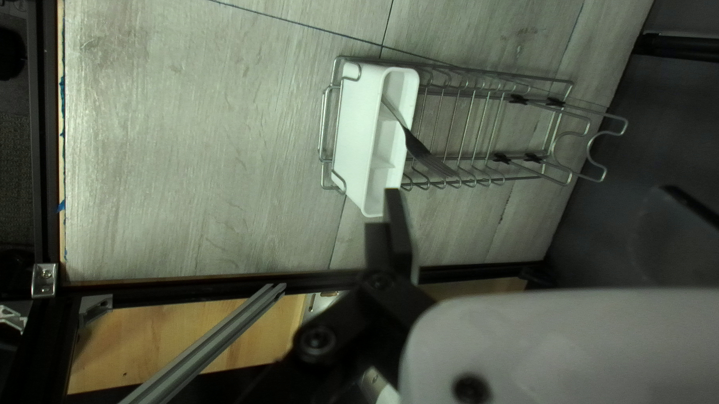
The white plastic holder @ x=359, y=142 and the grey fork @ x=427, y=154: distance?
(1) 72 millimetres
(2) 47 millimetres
1
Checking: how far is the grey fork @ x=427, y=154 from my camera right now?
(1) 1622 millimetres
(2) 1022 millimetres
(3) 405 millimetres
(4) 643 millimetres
3
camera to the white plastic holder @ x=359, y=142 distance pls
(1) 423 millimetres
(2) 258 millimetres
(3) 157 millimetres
1
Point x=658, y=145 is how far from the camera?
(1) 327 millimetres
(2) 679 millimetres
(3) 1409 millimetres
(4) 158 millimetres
2
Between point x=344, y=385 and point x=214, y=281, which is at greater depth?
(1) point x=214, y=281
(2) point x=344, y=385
1
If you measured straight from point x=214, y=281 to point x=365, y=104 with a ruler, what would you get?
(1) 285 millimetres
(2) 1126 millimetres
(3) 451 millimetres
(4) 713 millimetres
1
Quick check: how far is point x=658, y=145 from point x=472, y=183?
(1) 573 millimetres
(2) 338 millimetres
2
